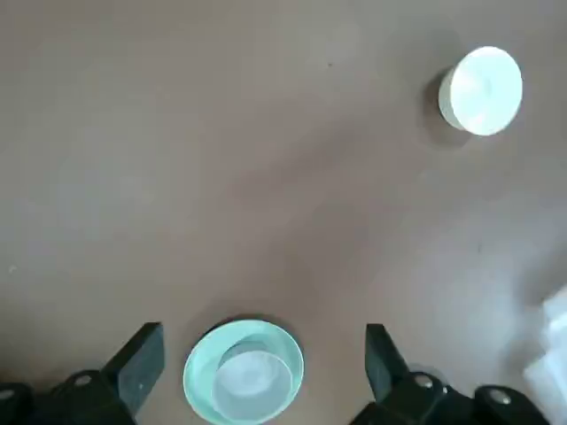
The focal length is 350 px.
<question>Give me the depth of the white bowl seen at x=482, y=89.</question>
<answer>Depth: 0.535 metres.</answer>
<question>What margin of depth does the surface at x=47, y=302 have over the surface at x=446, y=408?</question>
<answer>0.376 metres, approximately.</answer>
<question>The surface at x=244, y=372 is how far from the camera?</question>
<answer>Its depth is about 0.537 metres.</answer>
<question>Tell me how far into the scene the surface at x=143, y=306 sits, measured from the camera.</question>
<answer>I'd say 0.493 metres.</answer>
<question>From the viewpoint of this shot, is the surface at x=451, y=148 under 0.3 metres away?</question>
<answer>Nope.</answer>
